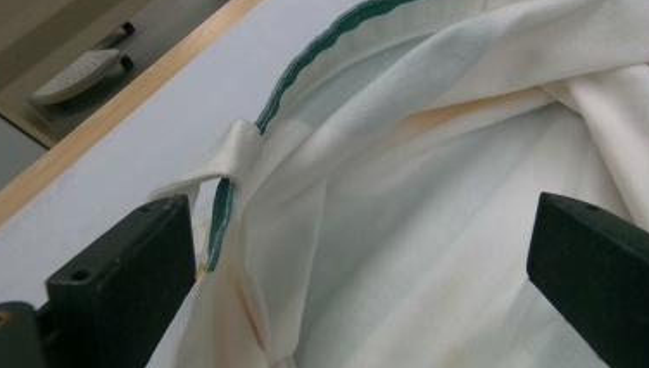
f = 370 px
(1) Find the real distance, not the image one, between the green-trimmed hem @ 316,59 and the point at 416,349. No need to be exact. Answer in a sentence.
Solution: They're about 15 centimetres apart.
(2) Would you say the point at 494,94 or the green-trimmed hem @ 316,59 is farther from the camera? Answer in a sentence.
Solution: That's the point at 494,94.
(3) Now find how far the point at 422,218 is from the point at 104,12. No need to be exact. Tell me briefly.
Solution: Straight line: 137 centimetres.
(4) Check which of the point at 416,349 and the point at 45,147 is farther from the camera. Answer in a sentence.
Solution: I think the point at 45,147.
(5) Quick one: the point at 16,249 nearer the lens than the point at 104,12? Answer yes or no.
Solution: Yes.
